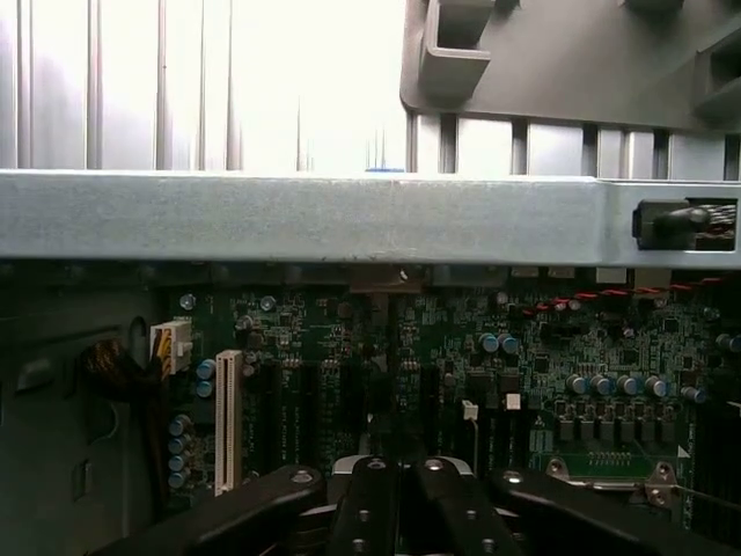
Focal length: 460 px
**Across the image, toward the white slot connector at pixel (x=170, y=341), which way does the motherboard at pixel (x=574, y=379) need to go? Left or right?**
left

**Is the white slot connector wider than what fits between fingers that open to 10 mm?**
yes

